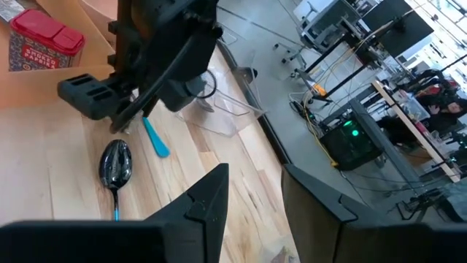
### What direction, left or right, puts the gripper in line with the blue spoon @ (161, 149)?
left

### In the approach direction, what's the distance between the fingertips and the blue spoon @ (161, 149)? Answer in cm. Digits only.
25.9

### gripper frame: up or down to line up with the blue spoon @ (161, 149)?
down

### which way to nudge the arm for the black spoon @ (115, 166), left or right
left

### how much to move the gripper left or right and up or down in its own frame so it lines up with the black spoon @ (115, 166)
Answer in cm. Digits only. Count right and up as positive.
(-16.4, -9.3)

